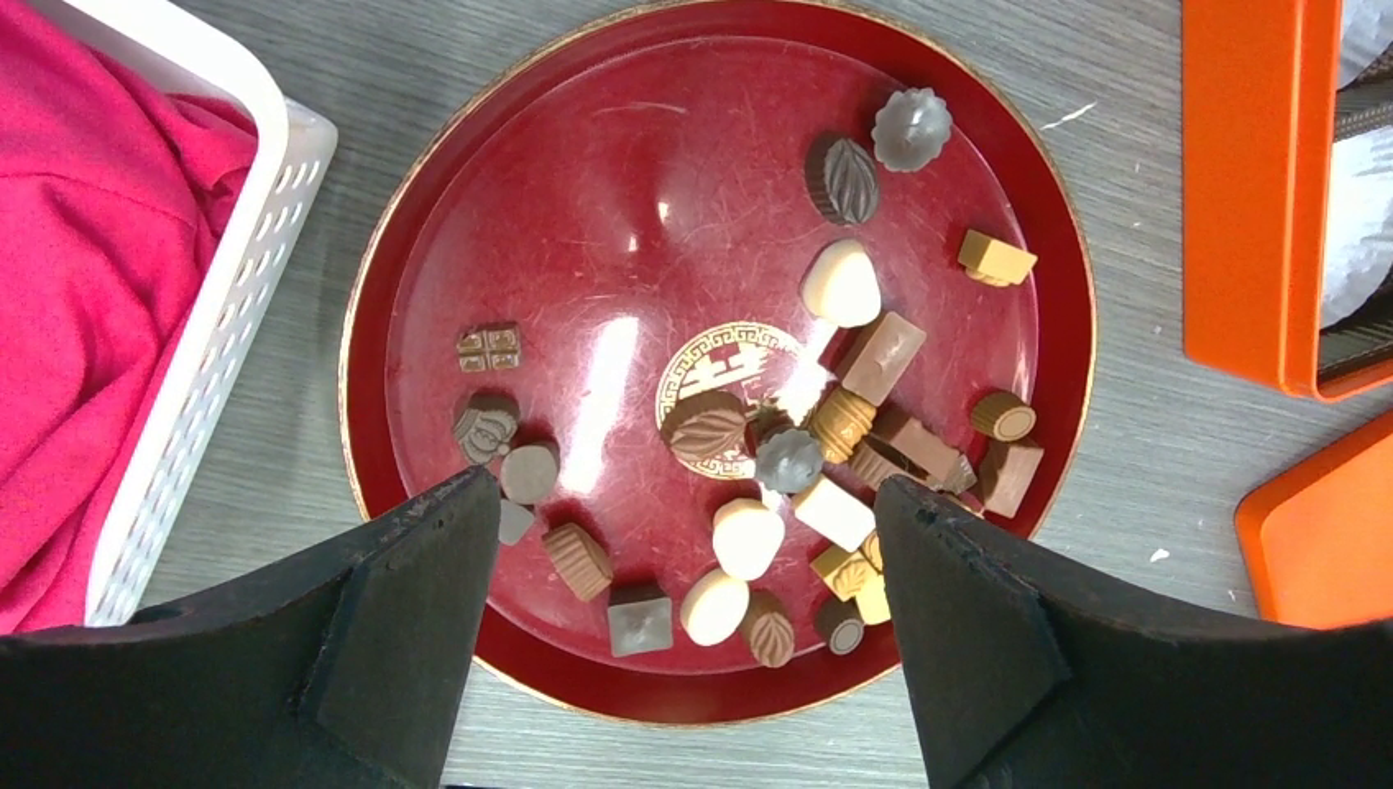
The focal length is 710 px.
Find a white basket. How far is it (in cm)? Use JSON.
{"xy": [191, 61], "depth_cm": 16.0}
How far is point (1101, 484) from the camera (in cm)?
35.8
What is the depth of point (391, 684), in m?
0.10
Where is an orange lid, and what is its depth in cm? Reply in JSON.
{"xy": [1313, 521], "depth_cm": 38.8}
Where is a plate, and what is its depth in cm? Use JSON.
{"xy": [602, 217], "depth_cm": 26.6}
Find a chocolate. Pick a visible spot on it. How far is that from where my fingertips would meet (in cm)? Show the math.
Where the fingertips would meet: at (684, 484), depth: about 14.9 cm
Chocolate: at (887, 344), depth: about 28.7 cm
Forward = object depth - fingertip depth = 28.7 - 14.9 = 13.8 cm
Right of the fingertips: about 8.0 cm
Down from the fingertips: about -4.0 cm
Distance = sqrt(forward^2 + right^2 + down^2) = sqrt(13.8^2 + 8.0^2 + (-4.0)^2) = 16.4 cm
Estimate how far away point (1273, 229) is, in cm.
27.3
